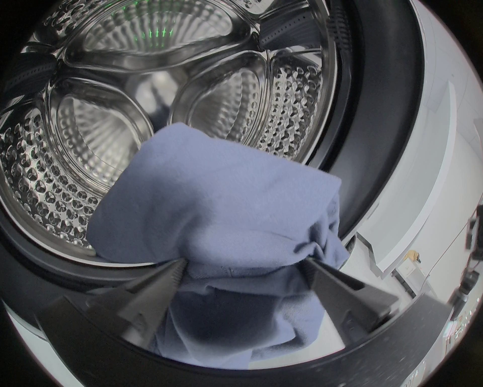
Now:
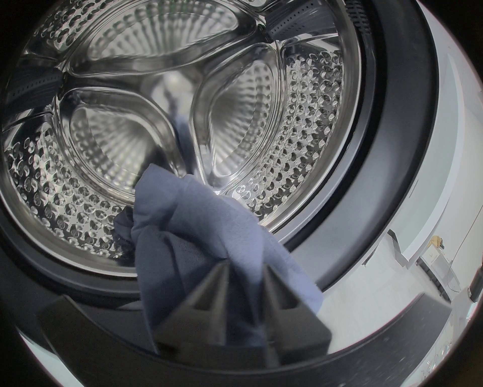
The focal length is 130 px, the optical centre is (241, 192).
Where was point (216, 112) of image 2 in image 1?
[198, 113]
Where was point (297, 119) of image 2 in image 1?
[277, 129]
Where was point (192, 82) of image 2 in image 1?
[177, 83]
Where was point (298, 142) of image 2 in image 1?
[274, 152]
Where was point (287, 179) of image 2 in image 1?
hidden
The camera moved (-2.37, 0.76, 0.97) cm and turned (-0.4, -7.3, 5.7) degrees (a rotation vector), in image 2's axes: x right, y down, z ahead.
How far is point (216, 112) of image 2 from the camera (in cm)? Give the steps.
In image 1: (198, 113)
Lens distortion: too large to triangulate
Depth ≈ 23.0 cm
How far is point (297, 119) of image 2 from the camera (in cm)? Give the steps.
In image 1: (277, 129)
Lens distortion: too large to triangulate
Depth ≈ 24.9 cm
